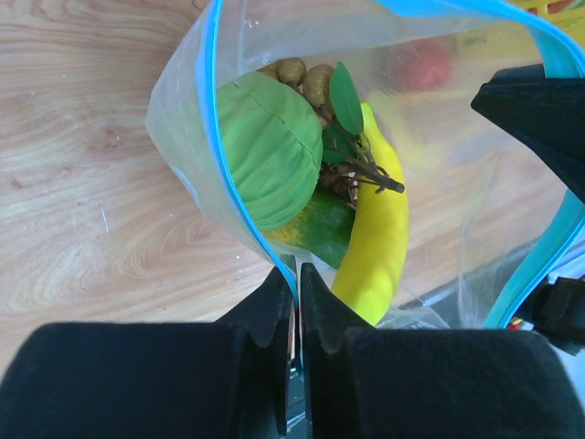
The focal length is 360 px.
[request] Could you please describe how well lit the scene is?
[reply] Brightly and fairly evenly lit
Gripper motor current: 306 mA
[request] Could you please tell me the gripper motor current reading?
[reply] 306 mA
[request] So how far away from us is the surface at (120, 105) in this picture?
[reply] 28.9 centimetres.
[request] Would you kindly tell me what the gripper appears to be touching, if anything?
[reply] The blue edge of a clear bag
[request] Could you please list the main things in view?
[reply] Blue-edged clear bag, round green item, long yellow item, small brown round items, green leaf, twigs, wooden surface, black gripper
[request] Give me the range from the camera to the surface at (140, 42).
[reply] 28.6 centimetres.
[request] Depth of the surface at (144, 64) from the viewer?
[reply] 29.1 centimetres.
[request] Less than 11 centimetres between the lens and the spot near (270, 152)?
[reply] No.
